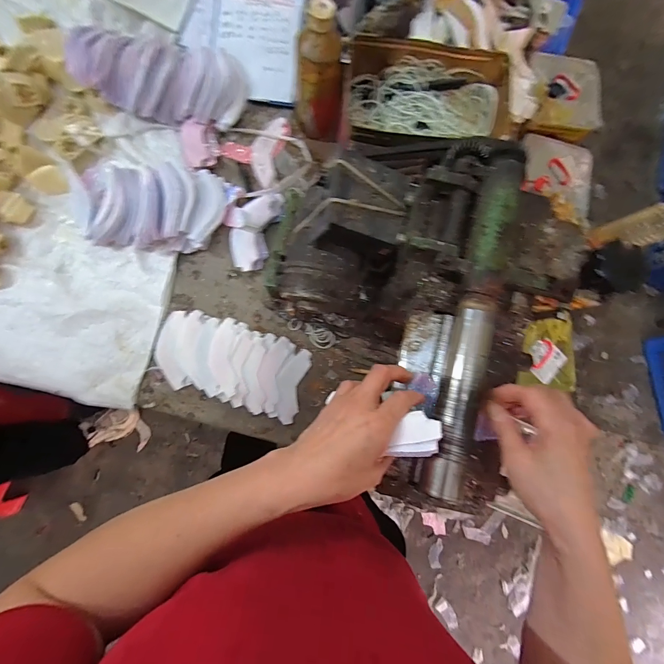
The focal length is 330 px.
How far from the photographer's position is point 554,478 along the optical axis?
9.74 inches

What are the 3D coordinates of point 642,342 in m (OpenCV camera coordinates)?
(1.304, 0.044, 1.396)

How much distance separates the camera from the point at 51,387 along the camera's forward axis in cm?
49.7

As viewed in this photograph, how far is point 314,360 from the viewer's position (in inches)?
21.10

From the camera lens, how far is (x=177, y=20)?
0.564 metres

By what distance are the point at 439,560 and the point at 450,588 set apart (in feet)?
0.463

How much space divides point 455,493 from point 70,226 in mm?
648

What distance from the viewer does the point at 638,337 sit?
138.0cm

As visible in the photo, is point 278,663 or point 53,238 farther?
point 53,238

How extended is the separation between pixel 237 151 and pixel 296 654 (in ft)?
2.084

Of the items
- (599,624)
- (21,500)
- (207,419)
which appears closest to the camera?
(599,624)

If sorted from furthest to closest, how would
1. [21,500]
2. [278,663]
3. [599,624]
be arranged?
1. [21,500]
2. [599,624]
3. [278,663]

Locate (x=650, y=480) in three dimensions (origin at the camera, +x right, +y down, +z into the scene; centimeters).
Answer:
(128.2, 59.7, 133.7)

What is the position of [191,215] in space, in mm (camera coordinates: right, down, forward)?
(-211, -175, 500)

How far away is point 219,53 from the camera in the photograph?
0.538 meters

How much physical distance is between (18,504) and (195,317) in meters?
1.112

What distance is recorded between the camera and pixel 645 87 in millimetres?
1348

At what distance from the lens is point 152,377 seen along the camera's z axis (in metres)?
0.509

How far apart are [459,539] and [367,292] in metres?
1.212

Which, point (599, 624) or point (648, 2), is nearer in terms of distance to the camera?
point (599, 624)

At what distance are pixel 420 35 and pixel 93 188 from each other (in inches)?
21.79

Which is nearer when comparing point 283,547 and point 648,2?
point 283,547

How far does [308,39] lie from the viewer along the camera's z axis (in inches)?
17.34
